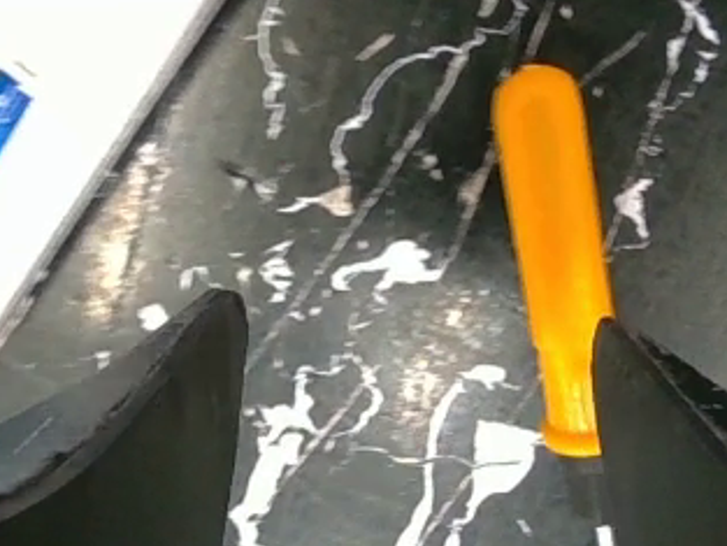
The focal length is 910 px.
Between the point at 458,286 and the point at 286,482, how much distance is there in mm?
63

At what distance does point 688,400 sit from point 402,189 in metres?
0.082

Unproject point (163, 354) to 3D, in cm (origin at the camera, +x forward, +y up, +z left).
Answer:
(12.2, -1.1, 2.6)

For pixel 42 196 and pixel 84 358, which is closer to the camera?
pixel 42 196

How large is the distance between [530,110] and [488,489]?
87mm

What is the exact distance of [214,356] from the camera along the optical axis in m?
0.135

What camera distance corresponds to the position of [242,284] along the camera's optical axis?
7.58 inches

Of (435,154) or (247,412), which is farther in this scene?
(247,412)

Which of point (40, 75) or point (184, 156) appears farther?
point (184, 156)

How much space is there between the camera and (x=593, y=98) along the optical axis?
0.542ft

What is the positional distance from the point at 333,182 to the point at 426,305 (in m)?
0.032

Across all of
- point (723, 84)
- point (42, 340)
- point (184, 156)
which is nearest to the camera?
point (723, 84)

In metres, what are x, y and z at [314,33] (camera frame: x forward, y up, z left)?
(0.170, 0.045, 0.009)

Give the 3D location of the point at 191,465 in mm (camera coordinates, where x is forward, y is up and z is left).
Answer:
(121, -25, 22)

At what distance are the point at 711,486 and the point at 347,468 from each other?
0.399ft

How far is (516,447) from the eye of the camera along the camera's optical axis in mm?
195

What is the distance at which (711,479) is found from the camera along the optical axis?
0.092 metres

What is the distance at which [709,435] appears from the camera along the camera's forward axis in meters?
0.097

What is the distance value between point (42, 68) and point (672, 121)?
0.114m

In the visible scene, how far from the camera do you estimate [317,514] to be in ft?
0.693

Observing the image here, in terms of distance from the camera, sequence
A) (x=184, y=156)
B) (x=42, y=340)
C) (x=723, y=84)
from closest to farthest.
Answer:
1. (x=723, y=84)
2. (x=184, y=156)
3. (x=42, y=340)

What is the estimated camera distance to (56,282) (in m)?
0.200

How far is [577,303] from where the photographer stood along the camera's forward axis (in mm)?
169
